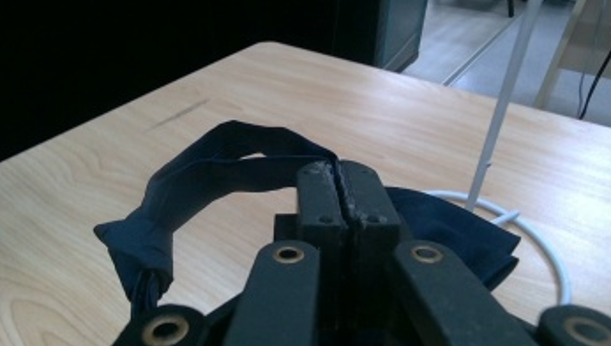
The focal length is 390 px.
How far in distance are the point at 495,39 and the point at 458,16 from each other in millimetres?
481

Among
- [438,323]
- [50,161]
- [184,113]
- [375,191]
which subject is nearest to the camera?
[438,323]

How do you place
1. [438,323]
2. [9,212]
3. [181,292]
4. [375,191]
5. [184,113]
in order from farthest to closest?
[184,113] > [9,212] > [181,292] > [375,191] > [438,323]

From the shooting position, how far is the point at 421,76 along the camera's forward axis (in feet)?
6.61

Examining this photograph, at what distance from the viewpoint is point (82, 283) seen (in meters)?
0.26

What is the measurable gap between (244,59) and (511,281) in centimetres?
44.8

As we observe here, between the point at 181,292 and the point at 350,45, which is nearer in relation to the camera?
the point at 181,292

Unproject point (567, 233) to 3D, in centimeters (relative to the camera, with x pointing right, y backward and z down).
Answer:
(20.0, -29.2, 4.6)

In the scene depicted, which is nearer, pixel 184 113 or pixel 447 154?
pixel 447 154

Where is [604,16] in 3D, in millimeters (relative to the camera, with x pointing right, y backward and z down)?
(904, -1157, -472)

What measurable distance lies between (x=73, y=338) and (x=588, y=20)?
1511 millimetres

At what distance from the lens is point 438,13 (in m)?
2.88

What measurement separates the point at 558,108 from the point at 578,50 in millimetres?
497

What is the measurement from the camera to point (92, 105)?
3.470 ft

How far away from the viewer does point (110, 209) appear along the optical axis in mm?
317

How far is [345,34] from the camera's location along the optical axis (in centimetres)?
139.8

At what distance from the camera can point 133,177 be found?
34.9cm

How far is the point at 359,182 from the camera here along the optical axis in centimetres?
9.7

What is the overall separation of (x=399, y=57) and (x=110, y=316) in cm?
183.2

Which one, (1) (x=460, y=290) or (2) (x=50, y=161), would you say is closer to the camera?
(1) (x=460, y=290)

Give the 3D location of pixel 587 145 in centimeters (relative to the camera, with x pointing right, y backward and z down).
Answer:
(28.2, -38.3, -2.7)

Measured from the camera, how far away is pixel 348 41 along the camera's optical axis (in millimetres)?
1422

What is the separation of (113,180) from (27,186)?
0.08m
